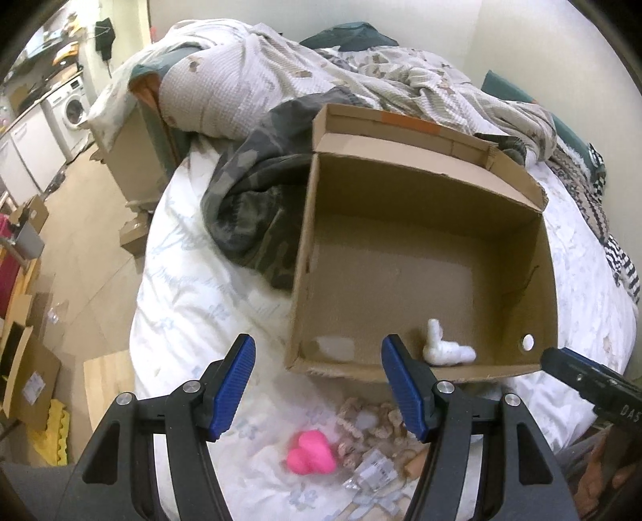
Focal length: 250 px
Between the spot at (141, 144) and the crumpled dark camouflage garment at (257, 209), the one lying at greater depth is the spot at (141, 144).
The depth of the spot at (438, 145) exceeds that of the spot at (380, 473) by 16.4cm.
Of the spot at (124, 264) and the spot at (281, 451), the camera is closer to the spot at (281, 451).
The spot at (438, 145) lies at a distance from the spot at (366, 395) of about 38.0cm.
The distance from the camera to the spot at (184, 285) is 27.0cm.
The spot at (366, 395) lies at roughly 22.4cm from the camera.
